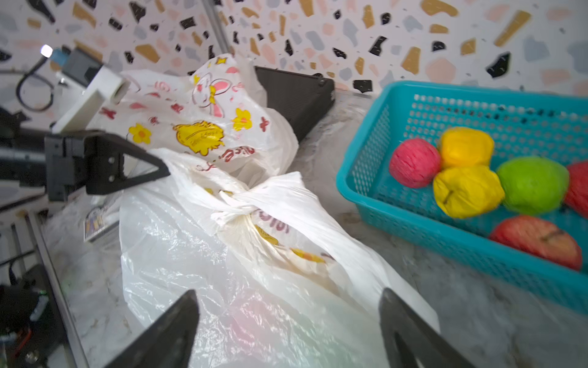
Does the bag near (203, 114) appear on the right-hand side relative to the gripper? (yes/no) no
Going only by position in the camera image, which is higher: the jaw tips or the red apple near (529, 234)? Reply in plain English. In the camera image, the red apple near (529, 234) appears higher than the jaw tips.
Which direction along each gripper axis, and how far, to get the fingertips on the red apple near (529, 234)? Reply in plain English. The fingertips will meet the red apple near (529, 234) after a gripper-frame move of 26.5 centimetres to the right, 6.2 centimetres down and 12.0 centimetres forward.
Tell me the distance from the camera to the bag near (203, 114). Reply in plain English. In camera coordinates, the bag near (203, 114) has a depth of 30.9 centimetres.
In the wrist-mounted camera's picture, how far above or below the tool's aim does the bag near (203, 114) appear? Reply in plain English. Aligning the fingers with the bag near (203, 114), as seen in the wrist camera, takes a vertical move of 3.6 centimetres up.
